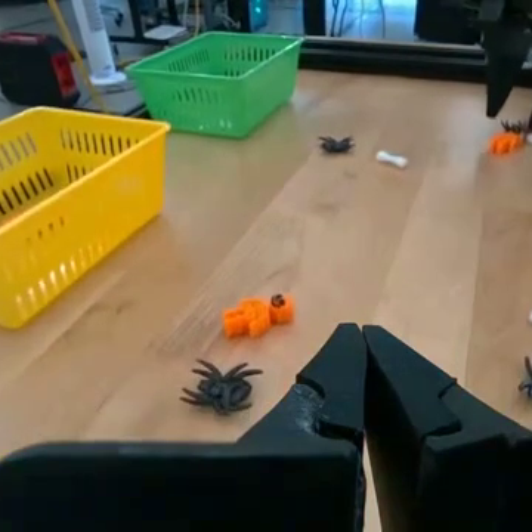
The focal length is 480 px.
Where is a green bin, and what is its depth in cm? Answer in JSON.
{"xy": [213, 83], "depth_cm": 38.2}
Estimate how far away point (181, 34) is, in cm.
352.6
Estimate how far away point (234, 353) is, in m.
0.218
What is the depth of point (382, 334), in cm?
9.6
